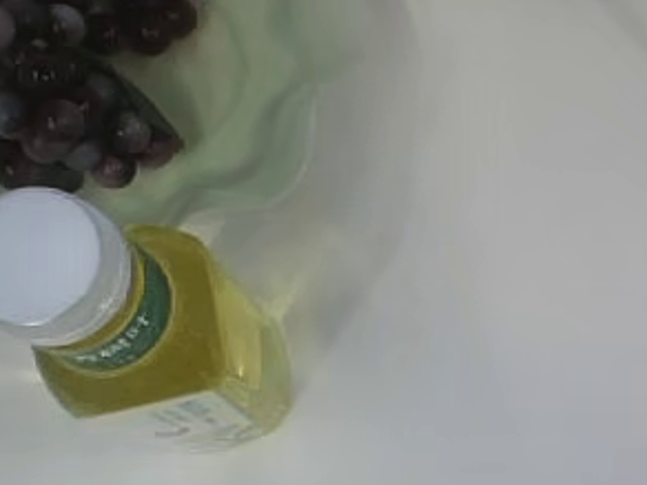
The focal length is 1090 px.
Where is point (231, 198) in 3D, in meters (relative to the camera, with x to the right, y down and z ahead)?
(-0.039, -0.019, 0.476)

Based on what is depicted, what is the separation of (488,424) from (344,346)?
0.238 ft

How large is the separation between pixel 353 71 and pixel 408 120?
36mm

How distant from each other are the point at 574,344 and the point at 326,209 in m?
0.13

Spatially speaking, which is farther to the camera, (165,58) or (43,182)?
(165,58)

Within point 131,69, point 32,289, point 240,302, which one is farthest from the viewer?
point 131,69

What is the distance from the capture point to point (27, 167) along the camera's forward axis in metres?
0.48

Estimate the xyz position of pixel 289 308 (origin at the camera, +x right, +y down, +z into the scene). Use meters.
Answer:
(-0.015, 0.030, 0.492)

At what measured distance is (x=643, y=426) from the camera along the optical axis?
1.483ft

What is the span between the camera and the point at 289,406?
47.9cm

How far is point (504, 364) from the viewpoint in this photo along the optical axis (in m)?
0.47

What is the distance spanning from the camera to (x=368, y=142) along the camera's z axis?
50.9cm

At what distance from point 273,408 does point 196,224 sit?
0.10 metres

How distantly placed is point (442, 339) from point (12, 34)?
21.5 cm

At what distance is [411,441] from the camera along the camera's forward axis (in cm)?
46.6

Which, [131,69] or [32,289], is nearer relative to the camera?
[32,289]

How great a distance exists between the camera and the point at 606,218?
1.579 ft

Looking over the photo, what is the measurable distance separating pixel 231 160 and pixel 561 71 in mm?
158

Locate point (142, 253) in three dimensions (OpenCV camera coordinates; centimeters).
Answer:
(-5.2, 0.3, 32.8)

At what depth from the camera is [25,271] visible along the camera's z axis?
0.969ft

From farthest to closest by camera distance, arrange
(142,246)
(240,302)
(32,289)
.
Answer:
(240,302) > (142,246) > (32,289)

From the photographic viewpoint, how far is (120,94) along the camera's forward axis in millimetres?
480

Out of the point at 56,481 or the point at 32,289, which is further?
the point at 56,481
